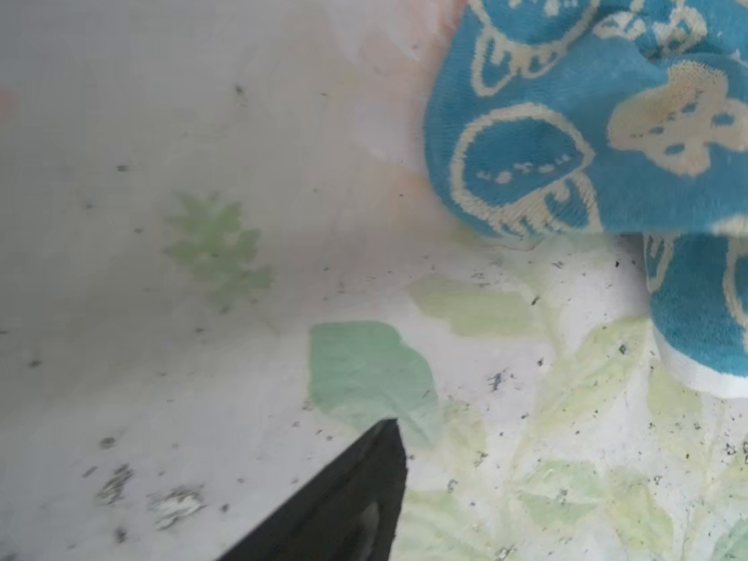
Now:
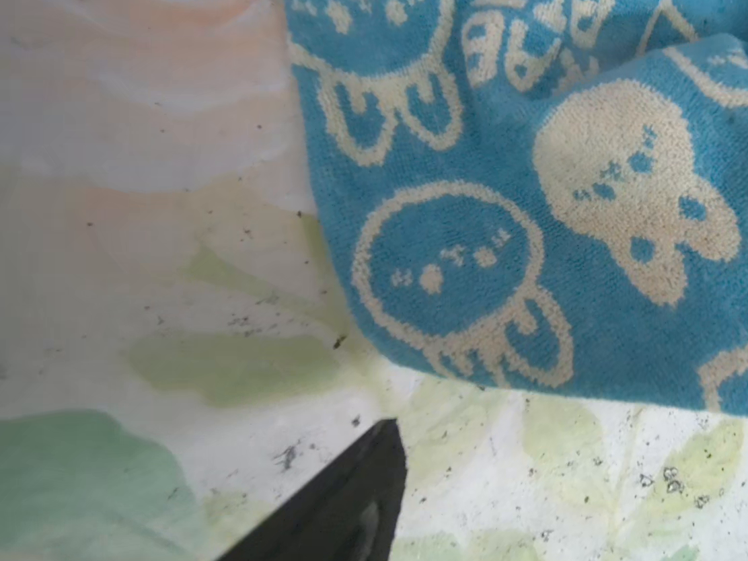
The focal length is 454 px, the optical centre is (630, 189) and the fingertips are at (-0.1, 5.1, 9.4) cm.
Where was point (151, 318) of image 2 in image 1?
[427, 264]
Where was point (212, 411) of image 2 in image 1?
[454, 337]
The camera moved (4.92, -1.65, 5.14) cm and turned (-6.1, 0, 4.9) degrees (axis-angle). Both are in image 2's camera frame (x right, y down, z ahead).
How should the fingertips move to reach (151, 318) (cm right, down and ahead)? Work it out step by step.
Match in image 1: (427, 264)
Lens distortion: small
Corrected for the turn = (427, 264) rotated by (6.1, 0, -4.9) degrees = (435, 232)
Parallax in x = 435 − 151 = 284 px
Pixels from centre = 435 − 630 = -195 px
Depth = (focal length × move right − pixels from centre × move ahead) ÷ parallax = (454 × 4.92 − (-195) × 5.14) ÷ 284 = (2233.68 − (-1002.3)) ÷ 284 = 3235.98 ÷ 284 = 11.4 cm
Right of the camera ≈ -12.0 cm
Down from the camera ≈ 3.0 cm
Offset = (right, down, depth) − fingertips = (-12.0, 3.0, 11.4) − (-0.1, 5.1, 9.4) = (-11.9, -2.1, 2.0) cm
Between the fingers? no
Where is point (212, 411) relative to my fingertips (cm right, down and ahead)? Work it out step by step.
Match in image 1: (454, 337)
Lens distortion: small
Corrected for the turn = (454, 337) rotated by (6.1, 0, -4.9) degrees = (470, 299)
Parallax in x = 470 − 212 = 258 px
Pixels from centre = 470 − 630 = -160 px
Depth = (focal length × move right − pixels from centre × move ahead) ÷ parallax = (454 × 4.92 − (-160) × 5.14) ÷ 258 = (2233.68 − (-822.4)) ÷ 258 = 3056.08 ÷ 258 = 11.8 cm
Right of the camera ≈ -10.9 cm
Down from the camera ≈ 5.4 cm
Offset = (right, down, depth) − fingertips = (-10.9, 5.4, 11.8) − (-0.1, 5.1, 9.4) = (-10.8, 0.3, 2.4) cm
Between the fingers? no
